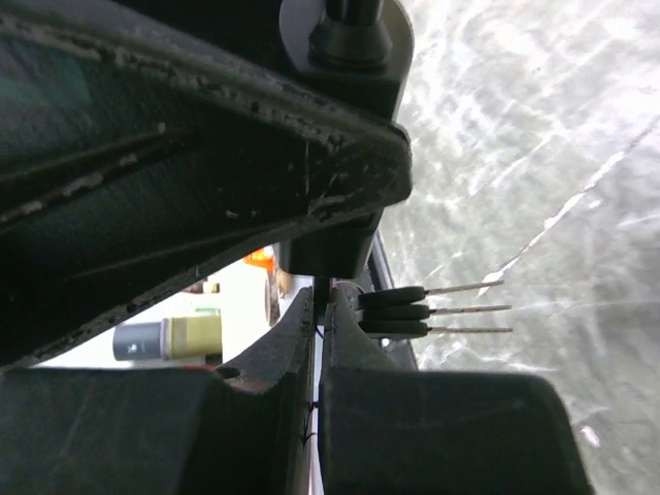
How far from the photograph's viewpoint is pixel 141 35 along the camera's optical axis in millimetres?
46

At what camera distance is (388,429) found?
0.031 m

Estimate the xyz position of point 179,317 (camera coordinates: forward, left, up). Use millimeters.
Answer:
(2486, 969, -442)

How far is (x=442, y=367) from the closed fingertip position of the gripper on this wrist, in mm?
166

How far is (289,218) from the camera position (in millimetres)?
69

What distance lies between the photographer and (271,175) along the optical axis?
0.062 metres

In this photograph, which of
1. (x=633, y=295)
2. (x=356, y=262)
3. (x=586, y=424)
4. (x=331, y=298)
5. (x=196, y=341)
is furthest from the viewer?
(x=196, y=341)

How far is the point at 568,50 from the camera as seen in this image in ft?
0.573

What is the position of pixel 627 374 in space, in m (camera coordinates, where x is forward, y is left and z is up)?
(0.152, -0.110, -0.049)

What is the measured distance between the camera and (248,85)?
0.171 ft

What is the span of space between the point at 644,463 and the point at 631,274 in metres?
0.069

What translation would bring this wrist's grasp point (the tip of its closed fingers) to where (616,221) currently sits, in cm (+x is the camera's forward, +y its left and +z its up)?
(0.6, -11.3, 2.8)

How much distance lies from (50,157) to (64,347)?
0.032 m

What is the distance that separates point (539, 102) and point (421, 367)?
0.669ft

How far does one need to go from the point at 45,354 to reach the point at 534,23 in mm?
228

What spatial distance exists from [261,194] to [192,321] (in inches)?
100.39

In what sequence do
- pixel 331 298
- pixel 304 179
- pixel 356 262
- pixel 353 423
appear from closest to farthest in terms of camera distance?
pixel 353 423 → pixel 304 179 → pixel 356 262 → pixel 331 298

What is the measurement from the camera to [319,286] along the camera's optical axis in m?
0.129

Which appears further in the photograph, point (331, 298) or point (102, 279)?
point (331, 298)

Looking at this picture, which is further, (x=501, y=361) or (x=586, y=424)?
(x=501, y=361)

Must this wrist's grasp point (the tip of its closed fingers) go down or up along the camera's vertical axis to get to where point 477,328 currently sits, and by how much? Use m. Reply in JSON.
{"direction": "down", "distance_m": 0.031}

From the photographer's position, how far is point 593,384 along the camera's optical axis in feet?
0.546

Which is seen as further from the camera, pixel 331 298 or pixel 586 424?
pixel 586 424

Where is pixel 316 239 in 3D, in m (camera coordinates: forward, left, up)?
(0.088, 0.005, 0.001)

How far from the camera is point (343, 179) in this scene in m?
0.065

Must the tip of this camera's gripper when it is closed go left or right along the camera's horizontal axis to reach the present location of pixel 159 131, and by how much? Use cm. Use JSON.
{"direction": "left", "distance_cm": 1.9}
